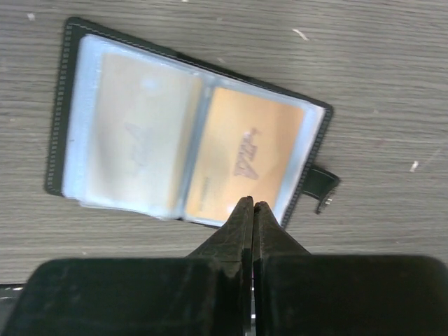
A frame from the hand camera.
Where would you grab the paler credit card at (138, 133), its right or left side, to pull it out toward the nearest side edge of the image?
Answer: left
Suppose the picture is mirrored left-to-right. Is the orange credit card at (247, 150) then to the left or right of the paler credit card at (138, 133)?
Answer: left
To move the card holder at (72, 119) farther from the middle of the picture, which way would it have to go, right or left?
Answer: left
